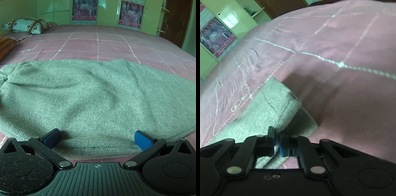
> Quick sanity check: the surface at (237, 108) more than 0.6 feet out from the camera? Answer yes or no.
yes
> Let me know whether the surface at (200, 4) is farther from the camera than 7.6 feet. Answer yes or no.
no
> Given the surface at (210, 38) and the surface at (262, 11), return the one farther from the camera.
the surface at (262, 11)
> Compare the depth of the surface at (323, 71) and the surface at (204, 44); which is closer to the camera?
the surface at (323, 71)
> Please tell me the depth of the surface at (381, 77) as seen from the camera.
0.5 feet
